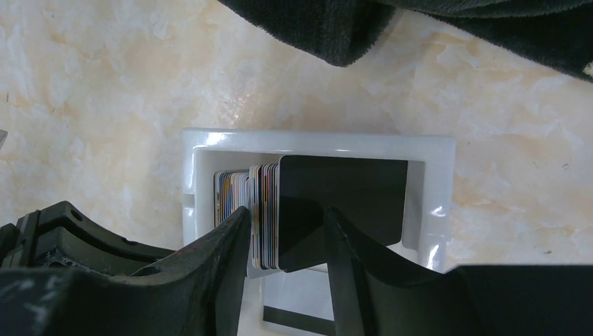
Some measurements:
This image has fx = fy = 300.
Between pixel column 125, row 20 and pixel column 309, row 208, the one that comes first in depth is pixel column 309, row 208.
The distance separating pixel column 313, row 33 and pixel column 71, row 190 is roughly 26.3 cm.
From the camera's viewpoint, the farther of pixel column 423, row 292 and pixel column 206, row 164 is pixel column 206, row 164.
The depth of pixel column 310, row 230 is 14.9 cm.
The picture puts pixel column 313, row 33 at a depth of 13.7 cm.
